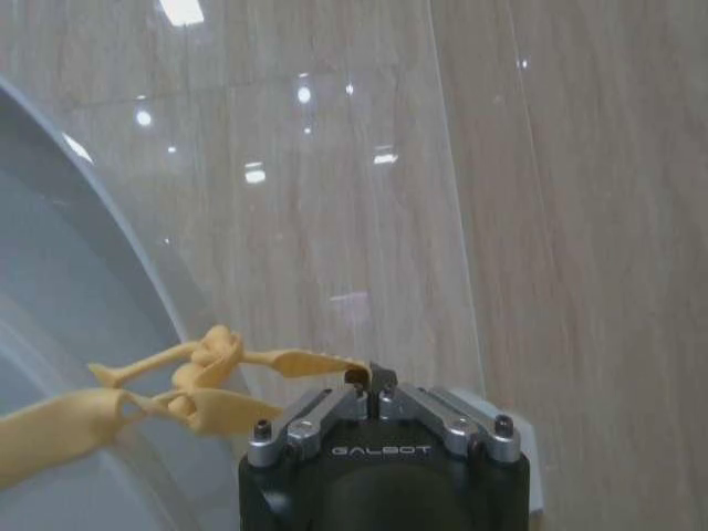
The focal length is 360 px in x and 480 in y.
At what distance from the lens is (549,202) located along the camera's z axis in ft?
1.496

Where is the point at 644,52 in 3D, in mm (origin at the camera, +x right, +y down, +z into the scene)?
(256, -146, 319)

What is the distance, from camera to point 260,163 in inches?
26.70

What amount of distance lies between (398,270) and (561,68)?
0.332 meters

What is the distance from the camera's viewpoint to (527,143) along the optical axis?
0.500 m

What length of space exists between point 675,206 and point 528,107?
0.749ft

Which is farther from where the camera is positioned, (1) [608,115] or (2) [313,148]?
(2) [313,148]

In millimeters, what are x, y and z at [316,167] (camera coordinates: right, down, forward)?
(-76, -146, 679)

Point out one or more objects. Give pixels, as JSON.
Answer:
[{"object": "strap", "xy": [178, 387]}]

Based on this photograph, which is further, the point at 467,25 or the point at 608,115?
the point at 467,25

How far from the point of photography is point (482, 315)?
2.102 ft

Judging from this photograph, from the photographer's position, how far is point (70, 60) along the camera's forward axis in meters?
0.681

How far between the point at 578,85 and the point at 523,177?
0.119 metres

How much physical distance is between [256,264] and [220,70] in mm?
306

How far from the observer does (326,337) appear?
63.1 centimetres

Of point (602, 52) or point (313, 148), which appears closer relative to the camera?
point (602, 52)

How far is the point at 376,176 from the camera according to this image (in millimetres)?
678

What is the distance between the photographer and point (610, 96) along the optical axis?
36.0cm
